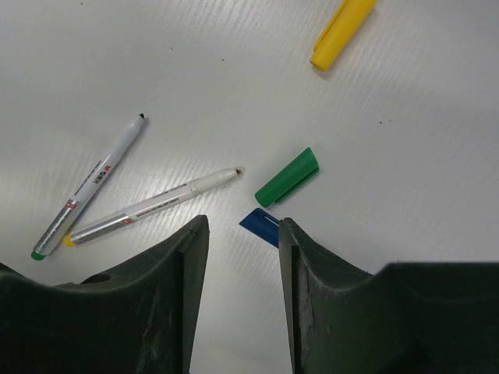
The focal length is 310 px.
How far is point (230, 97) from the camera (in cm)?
17.6
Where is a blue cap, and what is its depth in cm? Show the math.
Pixel: (259, 224)
Edge pixels: (257, 236), (270, 215)
Span in pixels = sqrt((270 - 257)**2 + (236 - 215)**2) = 25 px
Actual span ~ 1.5 cm
Depth = focal length * actual span / span in pixels = 310 * 1.5 / 25 = 18.6 cm
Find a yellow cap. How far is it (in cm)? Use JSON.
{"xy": [343, 31], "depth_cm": 15.3}
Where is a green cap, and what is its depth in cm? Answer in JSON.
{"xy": [287, 178], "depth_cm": 17.1}
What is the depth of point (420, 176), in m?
0.17
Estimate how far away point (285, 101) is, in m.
0.17
